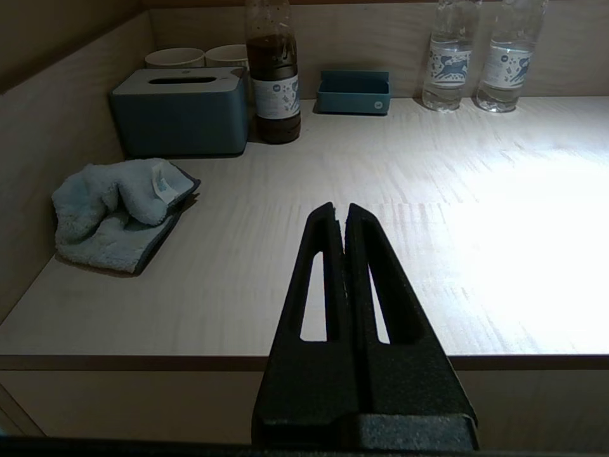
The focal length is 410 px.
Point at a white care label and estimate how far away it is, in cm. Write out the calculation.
Position in the image: (447, 65)
Edge pixels: (427, 63), (467, 70)
Size in pixels = √((467 − 427)² + (70 − 63)²) = 41 px
Physical size ≈ 6.0 cm
Distance = focal length × physical size ÷ size in pixels = 410 × 6.0 ÷ 41 = 60.0 cm
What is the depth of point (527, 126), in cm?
61.4
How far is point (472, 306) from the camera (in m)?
0.340
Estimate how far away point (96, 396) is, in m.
0.340
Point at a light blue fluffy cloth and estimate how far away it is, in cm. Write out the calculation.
Position in the image: (117, 218)
Edge pixels: (78, 263), (145, 159)
Size in pixels = √((145 − 78)² + (263 − 159)²) = 124 px
Physical size ≈ 12.2 cm
Distance = focal length × physical size ÷ size in pixels = 410 × 12.2 ÷ 124 = 40.3 cm
